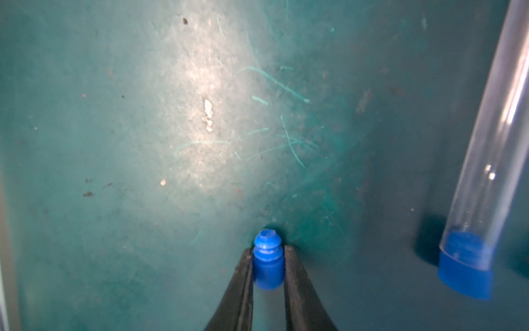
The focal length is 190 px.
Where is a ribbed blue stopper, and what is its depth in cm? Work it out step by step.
Pixel: (268, 268)
Edge pixels: (253, 260), (283, 258)
Span in the image = sqrt((283 - 253)**2 + (260 - 258)**2) = 30 px
Real span ~ 1.4 cm
Depth = focal length * real span / span in the image = 190 * 1.4 / 30 = 8.9 cm
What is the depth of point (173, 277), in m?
0.104
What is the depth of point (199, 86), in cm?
8.9
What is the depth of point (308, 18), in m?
0.080
